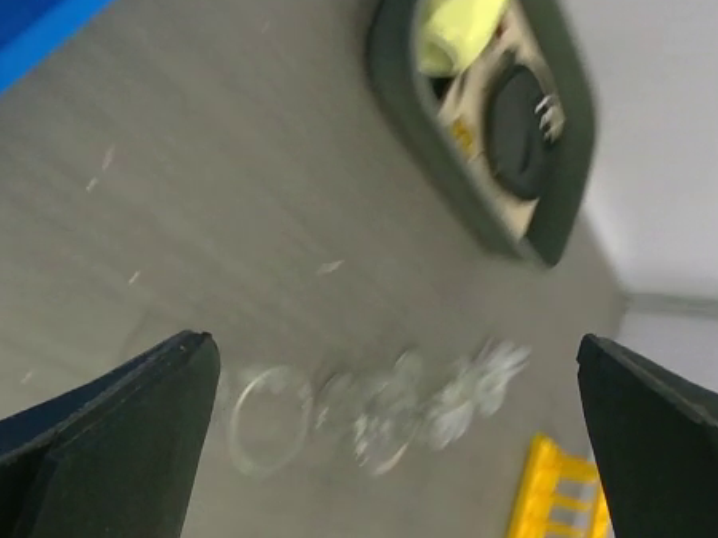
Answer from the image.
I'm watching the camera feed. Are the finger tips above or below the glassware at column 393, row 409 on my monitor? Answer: The finger tips appear above the glassware at column 393, row 409 in the image.
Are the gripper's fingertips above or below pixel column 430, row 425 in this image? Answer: In the image, the gripper's fingertips are above pixel column 430, row 425.
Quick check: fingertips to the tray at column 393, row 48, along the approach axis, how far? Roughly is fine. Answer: 33 centimeters more.
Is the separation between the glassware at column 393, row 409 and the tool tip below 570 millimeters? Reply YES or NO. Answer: YES
